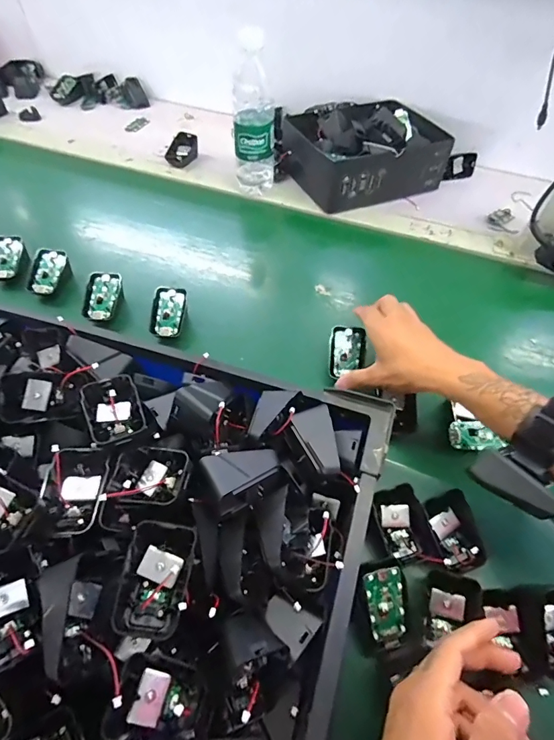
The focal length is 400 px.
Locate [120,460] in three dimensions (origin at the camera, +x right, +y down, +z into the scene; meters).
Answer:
(-0.132, 0.076, 0.338)

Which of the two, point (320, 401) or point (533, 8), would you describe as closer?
point (320, 401)

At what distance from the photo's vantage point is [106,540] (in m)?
0.292

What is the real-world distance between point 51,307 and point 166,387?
274 millimetres

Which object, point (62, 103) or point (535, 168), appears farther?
point (62, 103)

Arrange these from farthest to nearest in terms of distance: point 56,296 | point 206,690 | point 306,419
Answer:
point 56,296, point 306,419, point 206,690

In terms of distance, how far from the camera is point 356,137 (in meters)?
0.704

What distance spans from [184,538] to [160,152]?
0.771m

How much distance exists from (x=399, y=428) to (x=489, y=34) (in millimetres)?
678

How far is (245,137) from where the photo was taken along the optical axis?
644 mm

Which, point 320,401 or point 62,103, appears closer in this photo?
point 320,401

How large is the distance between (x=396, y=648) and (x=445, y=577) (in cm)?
7.1

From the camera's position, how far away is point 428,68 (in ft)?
2.433

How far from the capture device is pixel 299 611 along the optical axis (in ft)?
0.982

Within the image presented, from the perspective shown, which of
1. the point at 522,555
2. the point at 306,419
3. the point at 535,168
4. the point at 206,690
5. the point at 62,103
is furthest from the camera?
the point at 62,103

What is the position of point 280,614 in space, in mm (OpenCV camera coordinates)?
(3, 183, 300)

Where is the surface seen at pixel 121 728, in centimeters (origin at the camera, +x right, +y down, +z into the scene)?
(-9.4, 21.6, 24.2)

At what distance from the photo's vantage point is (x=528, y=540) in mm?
456

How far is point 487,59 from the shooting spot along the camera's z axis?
68.3cm

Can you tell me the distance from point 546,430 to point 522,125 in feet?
2.208

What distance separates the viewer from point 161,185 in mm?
773

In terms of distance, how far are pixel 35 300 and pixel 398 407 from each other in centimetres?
51.7

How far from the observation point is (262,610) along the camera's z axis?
302 mm
